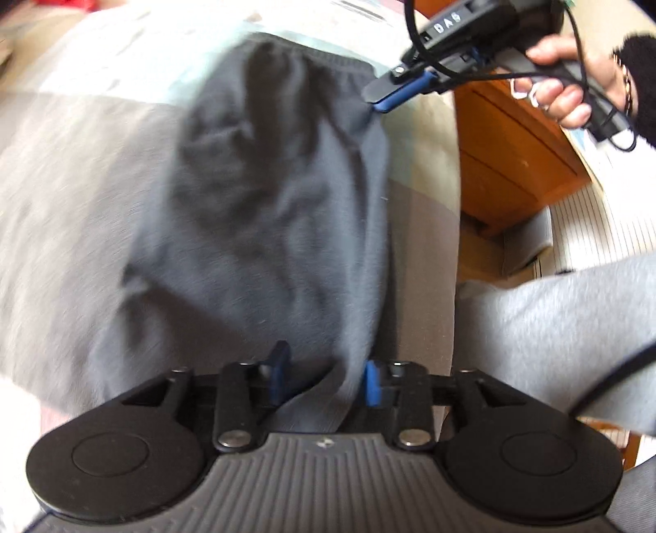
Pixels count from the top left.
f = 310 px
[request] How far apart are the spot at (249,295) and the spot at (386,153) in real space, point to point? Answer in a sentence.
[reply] A straight line from the spot at (249,295) to the spot at (386,153) would be 154 mm long.
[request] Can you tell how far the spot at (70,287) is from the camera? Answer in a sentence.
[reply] From where the picture was taken, the spot at (70,287) is about 145 mm away.
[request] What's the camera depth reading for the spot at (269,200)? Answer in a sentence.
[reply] The camera is separated from the spot at (269,200) by 193 mm.
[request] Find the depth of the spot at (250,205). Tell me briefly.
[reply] The scene depth at the spot at (250,205) is 186 mm.
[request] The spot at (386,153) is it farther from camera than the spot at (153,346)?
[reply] yes
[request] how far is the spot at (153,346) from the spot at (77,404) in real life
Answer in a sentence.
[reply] The distance from the spot at (77,404) to the spot at (153,346) is 75 mm.
